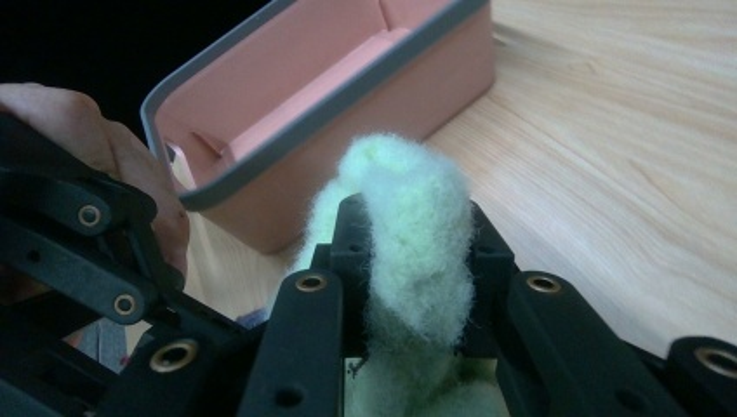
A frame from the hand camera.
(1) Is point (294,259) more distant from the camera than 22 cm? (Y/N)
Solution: Y
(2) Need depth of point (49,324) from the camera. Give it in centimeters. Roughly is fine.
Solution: I'd estimate 12 cm.
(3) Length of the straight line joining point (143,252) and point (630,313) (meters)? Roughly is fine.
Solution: Straight line: 0.21 m.
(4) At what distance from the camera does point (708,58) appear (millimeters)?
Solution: It's roughly 245 mm from the lens.
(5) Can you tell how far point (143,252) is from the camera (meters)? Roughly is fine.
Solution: Point (143,252) sits about 0.09 m away.
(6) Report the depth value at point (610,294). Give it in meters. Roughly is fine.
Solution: 0.19 m, roughly.
